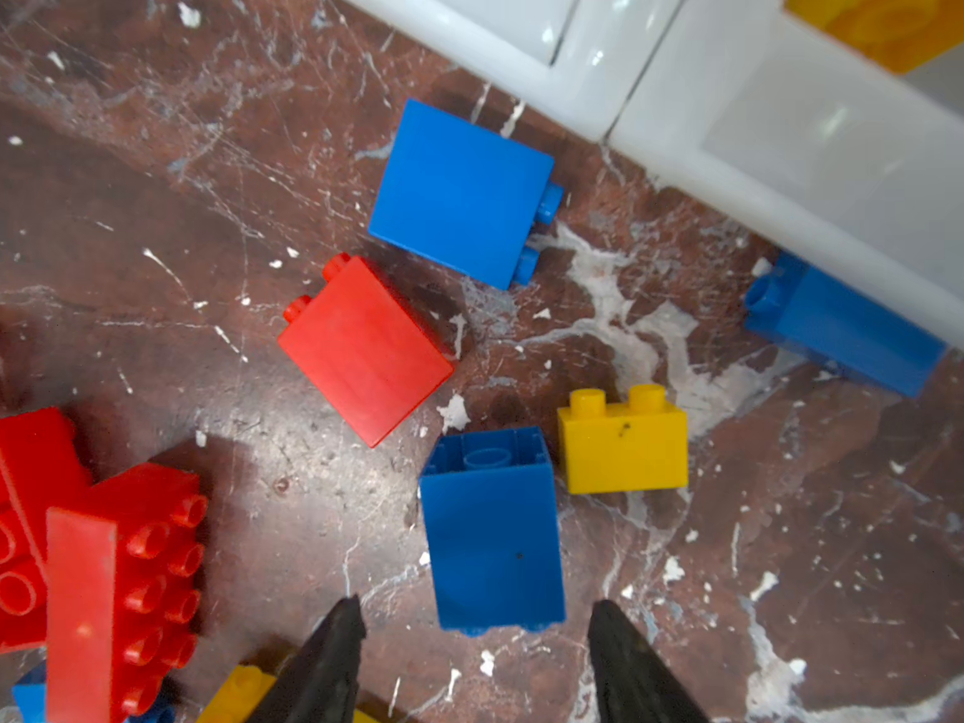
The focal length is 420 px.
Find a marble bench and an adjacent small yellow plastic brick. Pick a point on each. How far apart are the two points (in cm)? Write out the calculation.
Marble bench: at (145, 194), depth: about 12.6 cm
Adjacent small yellow plastic brick: at (621, 444), depth: about 11.1 cm
Offset across the image: about 15.2 cm
Depth offset = 12.6 - 11.1 = 1.5 cm
Total distance = sqrt(offset across the image^2 + depth offset^2) = sqrt(15.2^2 + 1.5^2) = 15.3 cm
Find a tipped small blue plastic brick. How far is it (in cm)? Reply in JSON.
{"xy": [492, 525], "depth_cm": 10.1}
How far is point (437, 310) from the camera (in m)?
0.12
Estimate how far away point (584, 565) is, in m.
0.14
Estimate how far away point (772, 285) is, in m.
0.11
